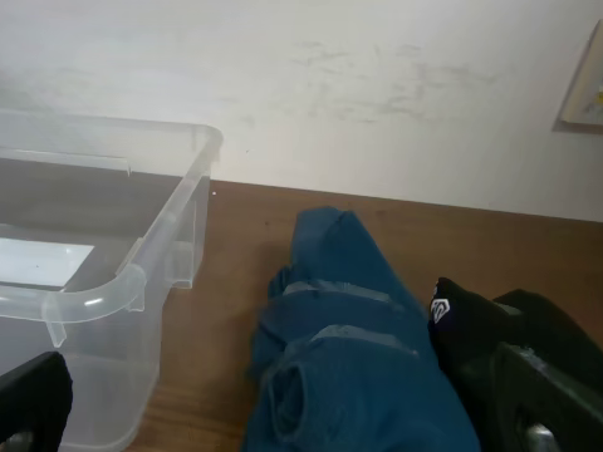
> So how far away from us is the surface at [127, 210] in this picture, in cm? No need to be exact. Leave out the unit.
43
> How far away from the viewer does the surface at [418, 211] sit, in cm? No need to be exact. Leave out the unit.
62
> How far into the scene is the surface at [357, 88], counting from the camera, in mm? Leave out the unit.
566
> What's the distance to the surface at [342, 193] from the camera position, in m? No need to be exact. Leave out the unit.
0.64
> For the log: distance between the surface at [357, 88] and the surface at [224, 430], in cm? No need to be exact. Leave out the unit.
46
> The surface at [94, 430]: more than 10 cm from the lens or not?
Yes.
